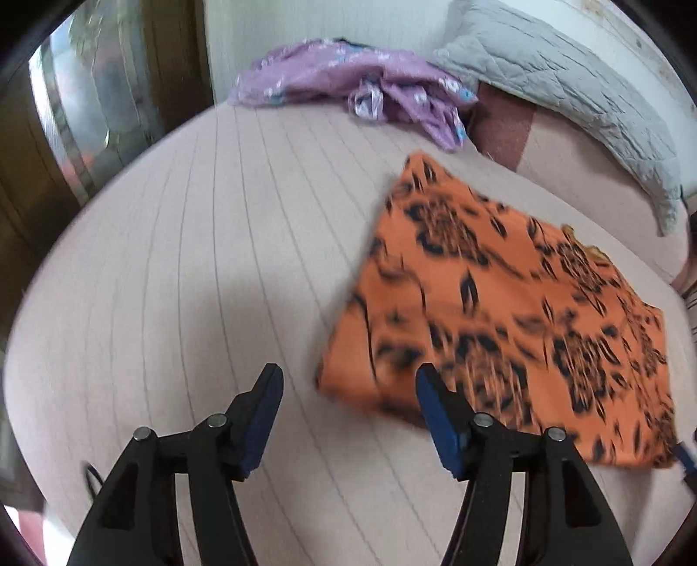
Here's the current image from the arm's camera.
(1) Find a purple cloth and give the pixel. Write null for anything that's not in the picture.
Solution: x=349, y=92
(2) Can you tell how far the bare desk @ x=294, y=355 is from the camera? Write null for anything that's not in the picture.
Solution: null
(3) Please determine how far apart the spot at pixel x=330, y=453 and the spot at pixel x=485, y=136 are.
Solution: About 57.0 cm.
